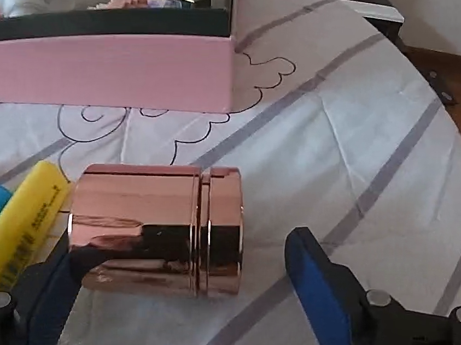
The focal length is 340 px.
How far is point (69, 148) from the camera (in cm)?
16.7
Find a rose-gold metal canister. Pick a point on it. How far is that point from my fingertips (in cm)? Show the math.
Where the fingertips would meet: pixel (188, 240), depth ≈ 12.9 cm
Rose-gold metal canister: pixel (153, 230), depth ≈ 9.4 cm
Ahead = object depth - fingertip depth = 9.4 - 12.9 = -3.5 cm
Right of the fingertips ≈ -1.0 cm
Down from the fingertips ≈ -1.3 cm
Distance = sqrt(ahead^2 + right^2 + down^2) = sqrt((-3.5)^2 + (-1.0)^2 + (-1.3)^2) = 3.9 cm
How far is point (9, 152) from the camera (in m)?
0.17
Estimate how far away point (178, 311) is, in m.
0.11
